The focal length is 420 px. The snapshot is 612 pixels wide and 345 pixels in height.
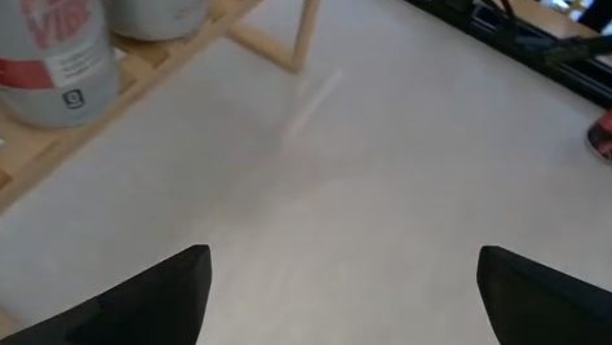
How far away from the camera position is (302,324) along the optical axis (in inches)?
13.47

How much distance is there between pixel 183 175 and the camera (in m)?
0.396

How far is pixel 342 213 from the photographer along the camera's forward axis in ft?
1.332

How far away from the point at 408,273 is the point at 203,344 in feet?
0.629

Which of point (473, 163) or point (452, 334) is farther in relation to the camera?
point (473, 163)

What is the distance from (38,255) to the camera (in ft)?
1.087

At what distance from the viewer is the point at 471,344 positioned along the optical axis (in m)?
0.361

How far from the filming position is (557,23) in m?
0.639

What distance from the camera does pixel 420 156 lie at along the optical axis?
0.464 meters

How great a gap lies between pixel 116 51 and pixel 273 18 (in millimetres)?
327

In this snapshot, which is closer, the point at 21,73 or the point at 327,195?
the point at 21,73

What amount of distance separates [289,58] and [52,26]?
35.1cm

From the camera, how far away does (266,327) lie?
1.100 feet

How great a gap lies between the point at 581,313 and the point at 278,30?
0.508 m

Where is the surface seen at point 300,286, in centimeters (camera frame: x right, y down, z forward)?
(-0.5, 9.9, 36.0)

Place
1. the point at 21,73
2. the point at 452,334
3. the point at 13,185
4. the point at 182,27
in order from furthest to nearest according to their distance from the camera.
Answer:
the point at 452,334, the point at 182,27, the point at 13,185, the point at 21,73

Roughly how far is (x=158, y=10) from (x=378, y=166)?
11.16 inches

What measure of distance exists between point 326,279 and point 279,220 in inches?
2.74

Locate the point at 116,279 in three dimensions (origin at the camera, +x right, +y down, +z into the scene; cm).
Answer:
(-15.3, 8.7, 33.3)

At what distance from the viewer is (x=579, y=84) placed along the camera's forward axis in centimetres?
57.4

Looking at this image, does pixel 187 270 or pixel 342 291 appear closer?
pixel 187 270

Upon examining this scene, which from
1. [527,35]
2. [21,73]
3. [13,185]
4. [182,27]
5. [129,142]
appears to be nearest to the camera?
[21,73]

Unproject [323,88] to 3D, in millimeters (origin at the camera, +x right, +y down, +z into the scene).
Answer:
(20, -97, 491)
